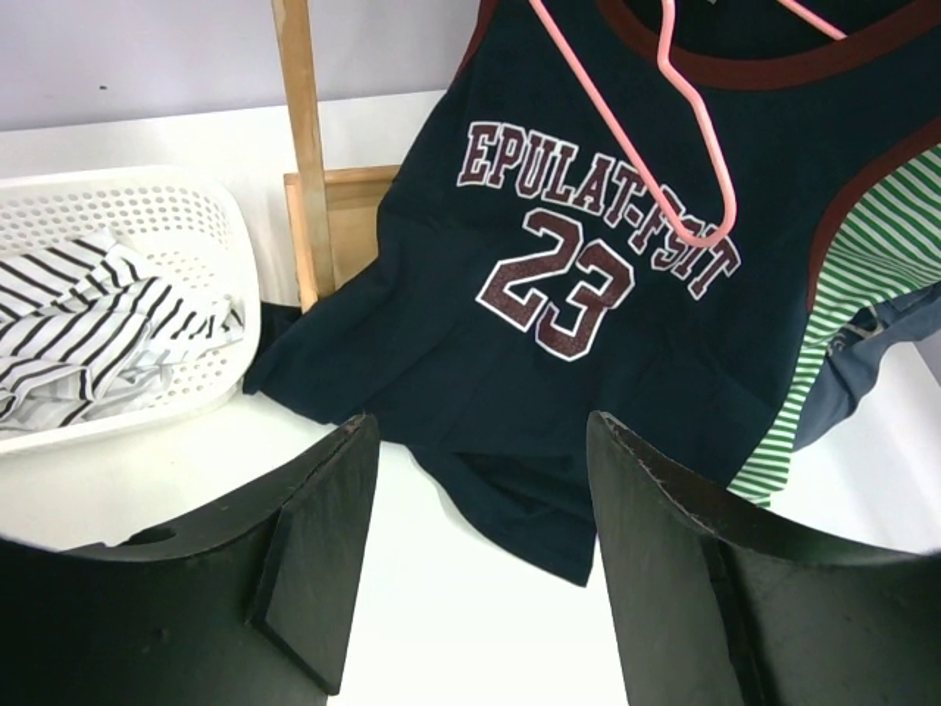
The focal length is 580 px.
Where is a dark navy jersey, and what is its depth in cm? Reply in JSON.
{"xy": [531, 297], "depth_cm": 52.7}
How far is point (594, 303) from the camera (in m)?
0.506
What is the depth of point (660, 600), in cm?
8.8
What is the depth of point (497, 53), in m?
0.437
